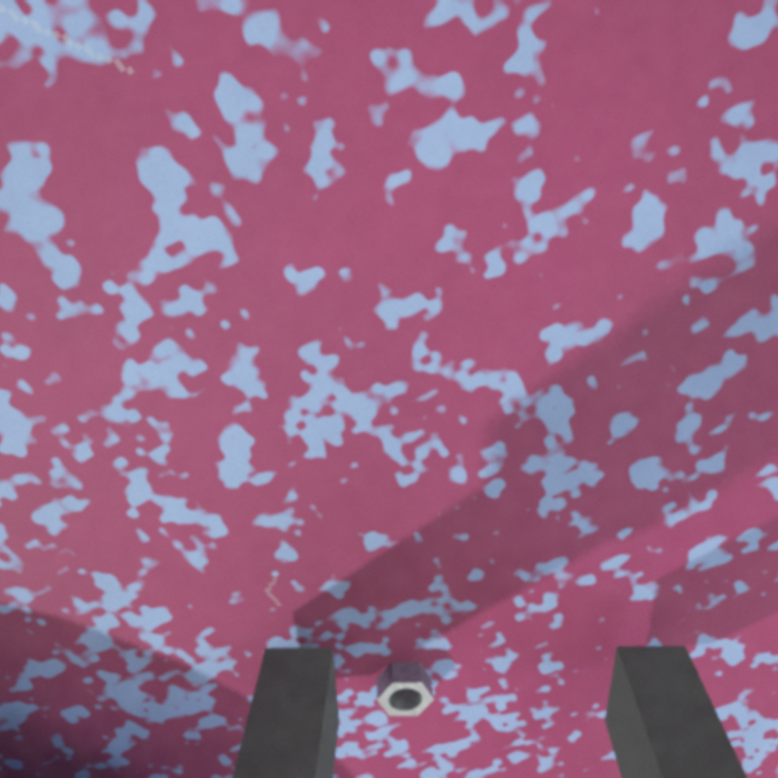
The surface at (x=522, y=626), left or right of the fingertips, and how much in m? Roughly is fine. Right by 0.01m
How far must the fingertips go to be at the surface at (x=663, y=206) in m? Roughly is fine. Roughly 0.09m
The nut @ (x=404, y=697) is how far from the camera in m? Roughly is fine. Roughly 0.13m
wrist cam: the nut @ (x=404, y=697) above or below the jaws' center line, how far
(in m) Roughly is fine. Down by 0.01m
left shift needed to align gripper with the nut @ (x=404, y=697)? Yes
